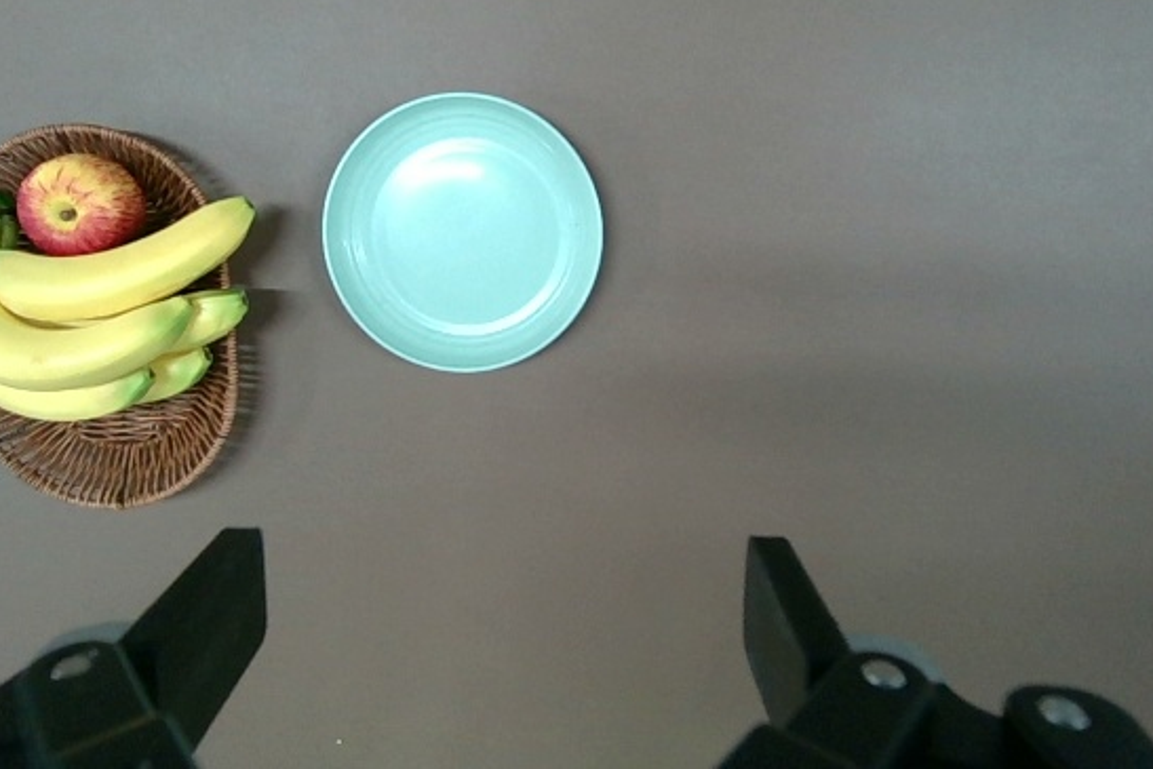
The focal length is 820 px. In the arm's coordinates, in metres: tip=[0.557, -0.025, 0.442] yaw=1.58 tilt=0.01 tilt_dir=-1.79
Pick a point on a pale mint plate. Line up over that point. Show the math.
Pale mint plate: pixel (460, 234)
Where the gripper would land: (550, 307)
Error right in the image: about -0.065 m
Error up in the image: about 0.054 m
Image right, in the arm's axes = (cos(yaw), sin(yaw)) = (cos(1.58), sin(1.58)) = (-0.009, 1.000)
Image up, in the arm's axes = (-sin(yaw), cos(yaw)) = (-1.000, -0.009)
Move = error right * image right + error up * image up = -0.065 * (-0.009, 1.000) + 0.054 * (-1.000, -0.009) = (-0.053, -0.065) m
Target = tip + move = (0.557, -0.025) + (-0.053, -0.065) = (0.504, -0.090) m
Distance to move = sqrt((-0.053)^2 + (-0.065)^2) = 0.084 m
Already lined up (within 0.02 m)? 0.084 >= 0.02, so no
